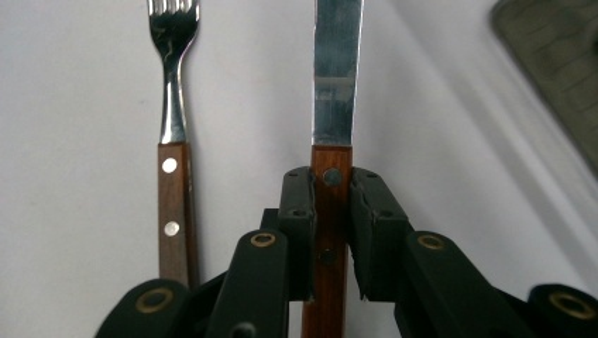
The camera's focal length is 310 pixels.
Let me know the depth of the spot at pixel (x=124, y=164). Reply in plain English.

13.7 cm or so.

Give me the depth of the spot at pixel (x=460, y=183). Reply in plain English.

That's 13.4 cm.

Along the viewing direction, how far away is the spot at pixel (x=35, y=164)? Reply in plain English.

Roughly 13.8 cm from the viewpoint.

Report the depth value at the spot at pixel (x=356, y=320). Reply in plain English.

Around 12.8 cm.

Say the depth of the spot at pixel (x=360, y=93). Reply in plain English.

It's roughly 13.8 cm from the lens.

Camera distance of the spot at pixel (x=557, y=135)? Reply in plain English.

About 13.5 cm.

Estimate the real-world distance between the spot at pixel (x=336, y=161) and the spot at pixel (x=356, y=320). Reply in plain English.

Straight line: 7.6 cm.

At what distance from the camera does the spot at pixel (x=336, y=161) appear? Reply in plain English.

The camera is 9.3 cm from the spot at pixel (x=336, y=161).

